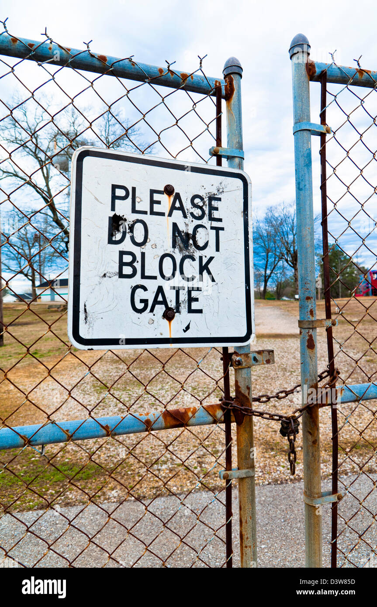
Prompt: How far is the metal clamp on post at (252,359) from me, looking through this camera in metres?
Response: 0.982m

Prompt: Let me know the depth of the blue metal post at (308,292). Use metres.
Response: 1.047m

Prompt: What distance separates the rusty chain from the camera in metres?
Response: 0.997m

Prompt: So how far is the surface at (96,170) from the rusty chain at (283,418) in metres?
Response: 0.702m

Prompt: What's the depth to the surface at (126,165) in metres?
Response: 0.903m

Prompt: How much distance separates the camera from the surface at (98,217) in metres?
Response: 0.881m

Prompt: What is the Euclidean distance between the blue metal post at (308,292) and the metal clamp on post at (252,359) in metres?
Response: 0.226m

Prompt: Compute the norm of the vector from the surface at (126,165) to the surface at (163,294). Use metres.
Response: 0.289m

